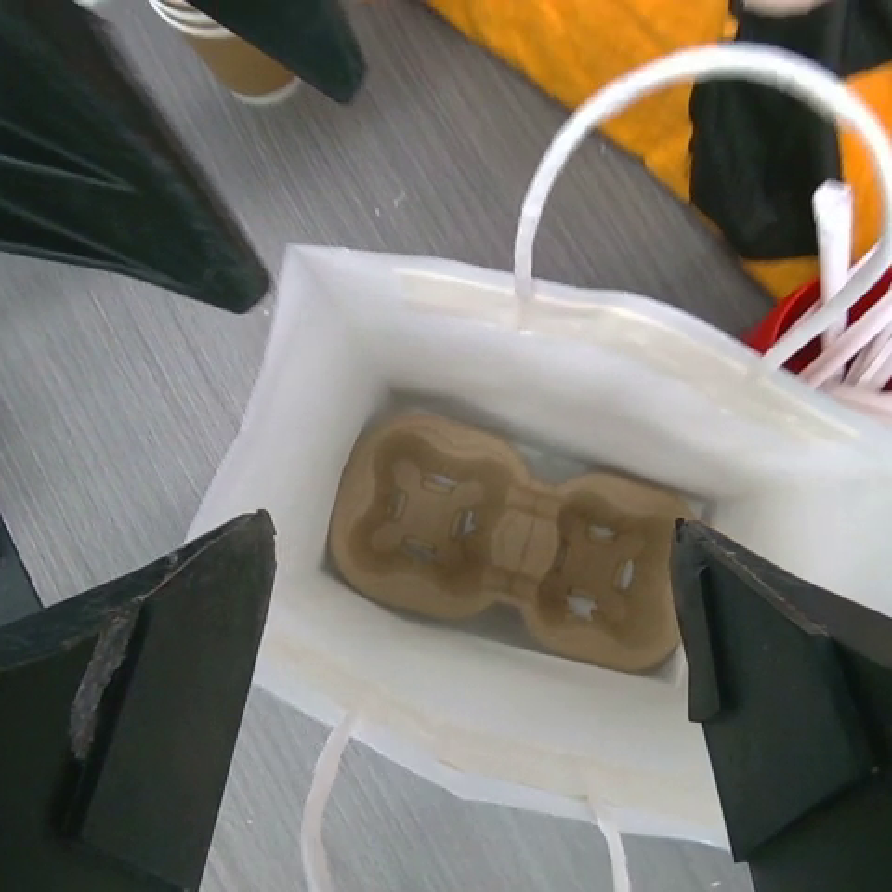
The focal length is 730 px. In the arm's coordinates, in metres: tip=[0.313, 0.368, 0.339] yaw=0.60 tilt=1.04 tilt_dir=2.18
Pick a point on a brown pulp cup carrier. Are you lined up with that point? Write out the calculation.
Brown pulp cup carrier: at (448, 530)
Spot straight below the gripper: (479, 556)
Error right in the picture ~ -0.019 m
Error up in the picture ~ 0.017 m
Picture right, in the arm's axes = (cos(yaw), sin(yaw)) = (cos(0.60), sin(0.60)) = (0.825, 0.565)
Picture up, in the arm's axes = (-sin(yaw), cos(yaw)) = (-0.565, 0.825)
Move = error right * picture right + error up * picture up = -0.019 * (0.825, 0.565) + 0.017 * (-0.565, 0.825) = (-0.025, 0.003) m
New position = tip + move = (0.313, 0.368) + (-0.025, 0.003) = (0.288, 0.371) m
Length of the move = sqrt((-0.025)**2 + 0.003**2) = 0.025 m
Lined up (within 0.02 m)? 0.025 >= 0.02, so no
